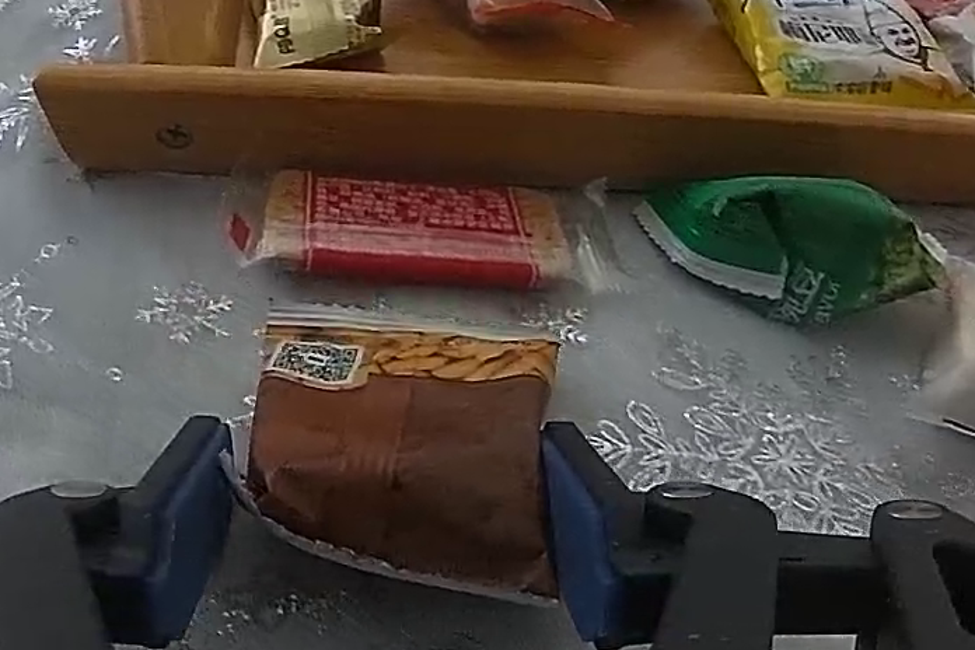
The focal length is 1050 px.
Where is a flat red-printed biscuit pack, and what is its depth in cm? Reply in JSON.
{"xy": [418, 227], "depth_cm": 21.9}
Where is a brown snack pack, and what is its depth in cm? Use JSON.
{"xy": [411, 451], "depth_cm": 13.9}
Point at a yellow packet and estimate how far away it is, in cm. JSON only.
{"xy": [845, 31], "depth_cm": 28.9}
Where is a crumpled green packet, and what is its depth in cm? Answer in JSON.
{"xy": [796, 241], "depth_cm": 20.7}
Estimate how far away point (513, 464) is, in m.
0.136
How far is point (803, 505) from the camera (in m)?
0.170
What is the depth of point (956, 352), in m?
0.187
